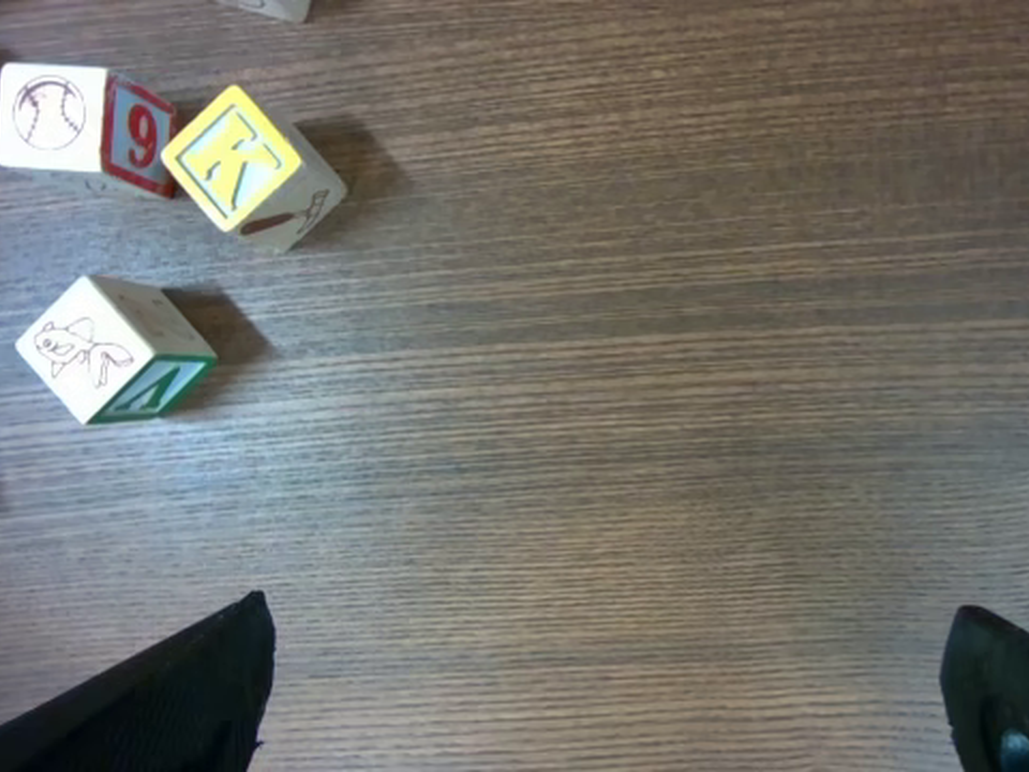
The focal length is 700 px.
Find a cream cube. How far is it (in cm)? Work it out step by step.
Position in the image: (84, 125)
Endpoints: (84, 184), (91, 67)
Apparent size = sqrt((91 - 84)**2 + (184 - 67)**2) = 117 px
True size ~ 3.2 cm
Distance from the camera = focal length * true size / apparent size = 700 * 3.2 / 117 = 19.1 cm
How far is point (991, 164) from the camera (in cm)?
20.7
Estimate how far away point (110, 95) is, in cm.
19.2
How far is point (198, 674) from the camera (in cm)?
7.8
